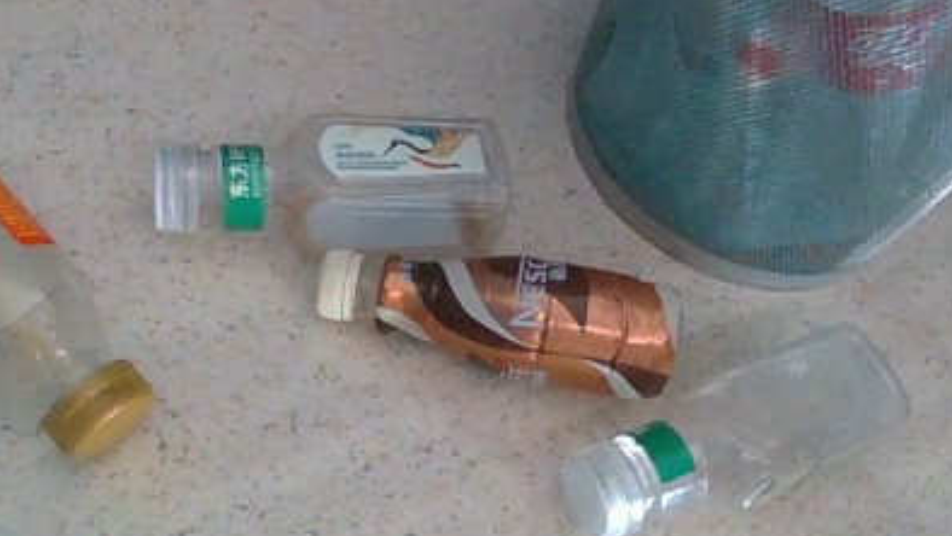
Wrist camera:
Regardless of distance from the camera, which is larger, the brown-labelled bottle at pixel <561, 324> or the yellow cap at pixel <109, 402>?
brown-labelled bottle

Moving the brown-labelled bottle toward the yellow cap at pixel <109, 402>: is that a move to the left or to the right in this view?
left

